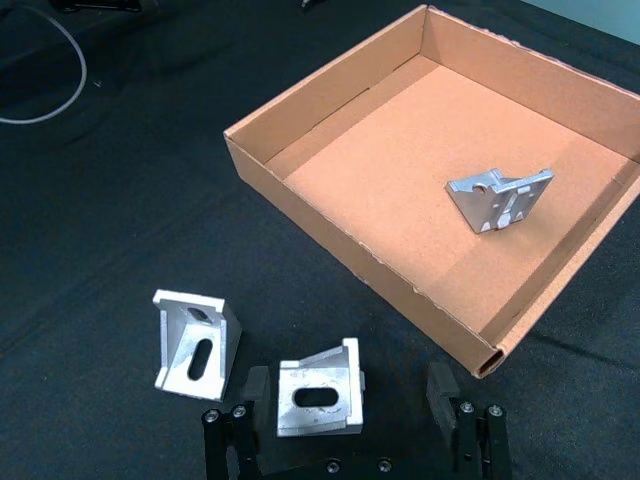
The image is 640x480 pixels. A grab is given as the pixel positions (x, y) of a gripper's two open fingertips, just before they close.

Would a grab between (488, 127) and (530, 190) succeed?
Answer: No

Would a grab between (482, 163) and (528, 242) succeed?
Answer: Yes

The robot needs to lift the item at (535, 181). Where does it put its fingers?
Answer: [[456, 170], [541, 236]]

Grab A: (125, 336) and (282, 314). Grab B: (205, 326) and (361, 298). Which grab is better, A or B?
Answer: A

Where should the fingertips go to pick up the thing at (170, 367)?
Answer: [[136, 339], [265, 357]]

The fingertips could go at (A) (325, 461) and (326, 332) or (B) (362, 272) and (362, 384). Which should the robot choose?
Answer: A

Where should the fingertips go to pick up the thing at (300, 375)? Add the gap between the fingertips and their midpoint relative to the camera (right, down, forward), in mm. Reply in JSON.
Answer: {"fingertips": [[318, 459], [335, 331]], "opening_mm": 59, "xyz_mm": [4, 71, 188]}

